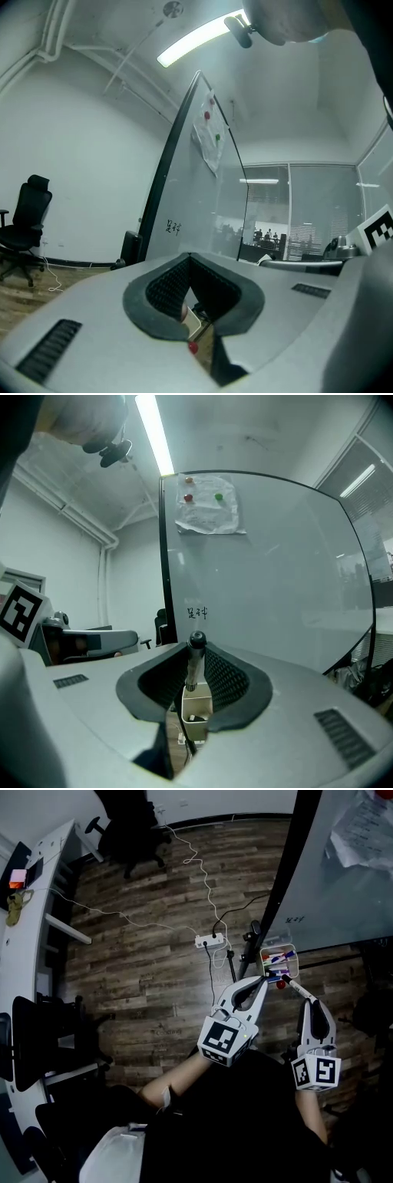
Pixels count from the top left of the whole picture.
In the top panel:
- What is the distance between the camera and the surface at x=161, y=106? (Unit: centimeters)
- The depth is 210.6 centimeters.
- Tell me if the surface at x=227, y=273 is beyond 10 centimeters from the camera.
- No
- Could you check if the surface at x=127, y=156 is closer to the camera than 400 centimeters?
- Yes
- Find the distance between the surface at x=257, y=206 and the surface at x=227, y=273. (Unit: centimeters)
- Best guess: 195.1 centimeters.
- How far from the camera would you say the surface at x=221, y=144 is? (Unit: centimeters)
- 46.3 centimeters.
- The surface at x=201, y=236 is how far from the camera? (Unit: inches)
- Roughly 14.2 inches.
